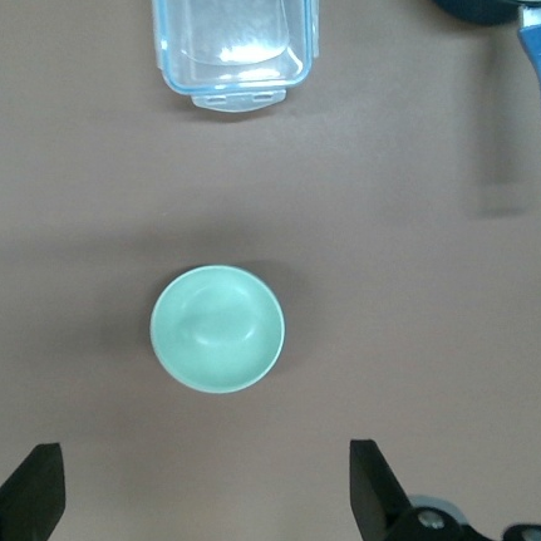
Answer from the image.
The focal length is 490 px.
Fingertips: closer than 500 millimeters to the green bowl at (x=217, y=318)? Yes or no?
Yes
